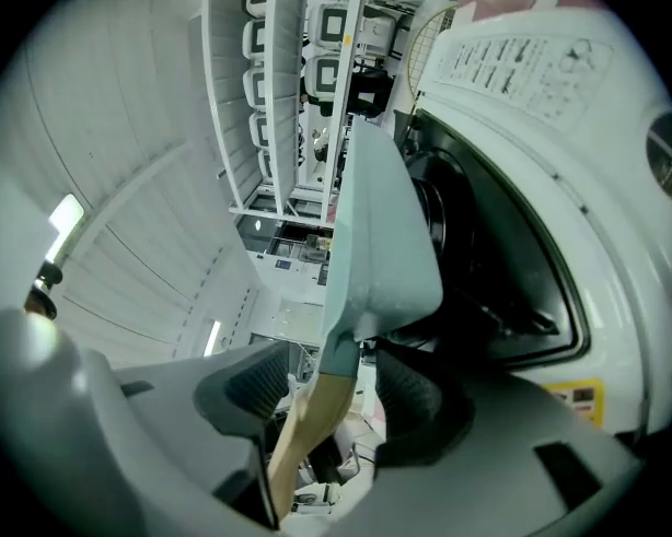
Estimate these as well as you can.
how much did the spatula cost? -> can't tell from the photo
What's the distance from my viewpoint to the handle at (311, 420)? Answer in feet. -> 0.2
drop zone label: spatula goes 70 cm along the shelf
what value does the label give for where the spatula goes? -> 70 cm
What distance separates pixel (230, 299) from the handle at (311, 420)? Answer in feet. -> 13.8
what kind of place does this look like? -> an indoor room with white shelving
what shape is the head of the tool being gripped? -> it's a broad, flat paddle with rounded corners.
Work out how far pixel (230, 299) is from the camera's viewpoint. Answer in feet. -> 11.3
